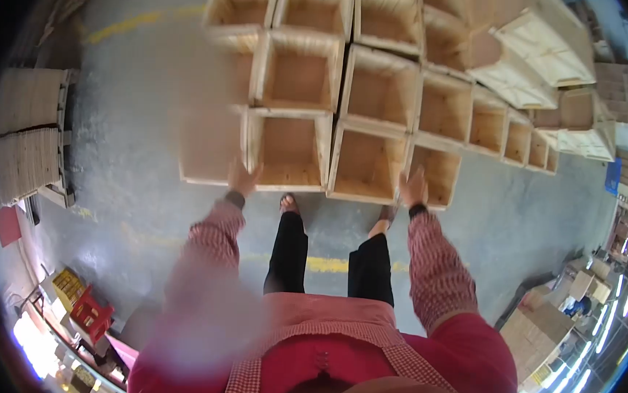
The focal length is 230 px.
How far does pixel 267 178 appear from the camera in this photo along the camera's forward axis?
714mm

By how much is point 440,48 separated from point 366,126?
654 mm

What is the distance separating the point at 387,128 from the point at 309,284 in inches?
37.76

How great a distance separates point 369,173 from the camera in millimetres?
900

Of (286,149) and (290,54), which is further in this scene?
(286,149)

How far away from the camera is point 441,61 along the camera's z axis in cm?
77.8

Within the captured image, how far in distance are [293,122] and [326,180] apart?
275 mm

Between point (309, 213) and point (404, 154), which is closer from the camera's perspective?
point (404, 154)

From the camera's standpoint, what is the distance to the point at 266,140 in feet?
2.667

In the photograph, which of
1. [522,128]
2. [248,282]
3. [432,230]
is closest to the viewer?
[432,230]

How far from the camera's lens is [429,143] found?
2.159 feet

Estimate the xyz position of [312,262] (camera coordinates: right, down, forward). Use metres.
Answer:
(-0.009, 0.376, 1.243)

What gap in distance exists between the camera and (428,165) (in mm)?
891

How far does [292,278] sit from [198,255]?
0.420 meters

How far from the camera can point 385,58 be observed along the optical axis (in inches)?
24.19

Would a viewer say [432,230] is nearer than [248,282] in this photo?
Yes

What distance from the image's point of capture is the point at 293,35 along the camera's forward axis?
0.550 meters

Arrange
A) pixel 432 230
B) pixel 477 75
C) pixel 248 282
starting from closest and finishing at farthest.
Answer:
pixel 432 230
pixel 477 75
pixel 248 282

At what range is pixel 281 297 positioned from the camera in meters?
0.605

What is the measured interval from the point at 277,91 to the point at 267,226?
628mm

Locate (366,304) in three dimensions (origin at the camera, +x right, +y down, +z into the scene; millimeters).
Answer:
(145, 311, 576)

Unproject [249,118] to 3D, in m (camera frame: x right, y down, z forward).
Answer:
(-0.184, -0.218, 0.589)

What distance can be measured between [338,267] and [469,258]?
3.618 ft
